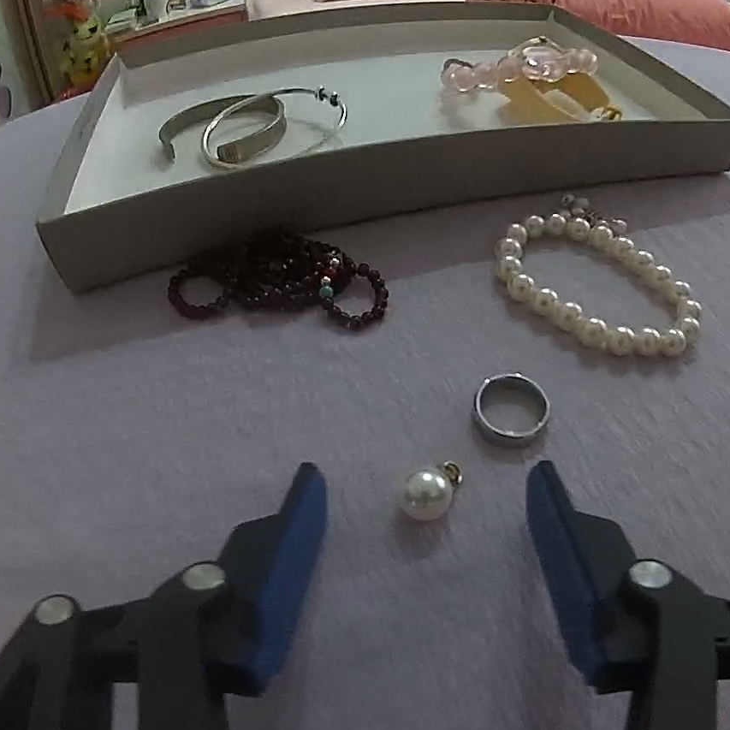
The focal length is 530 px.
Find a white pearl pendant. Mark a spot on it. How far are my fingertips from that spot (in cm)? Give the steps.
Where the fingertips would meet: at (427, 485), depth ≈ 13.1 cm
White pearl pendant: at (427, 494), depth ≈ 12.2 cm
Ahead = object depth - fingertip depth = 12.2 - 13.1 = -0.9 cm
Right of the fingertips ≈ 0.0 cm
Down from the fingertips ≈ 0.0 cm
Total distance = sqrt(ahead^2 + right^2 + down^2) = sqrt((-0.9)^2 + 0.0^2 + 0.0^2) = 0.9 cm
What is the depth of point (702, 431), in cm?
14.5
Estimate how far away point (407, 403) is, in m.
0.148
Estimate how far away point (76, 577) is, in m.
0.107
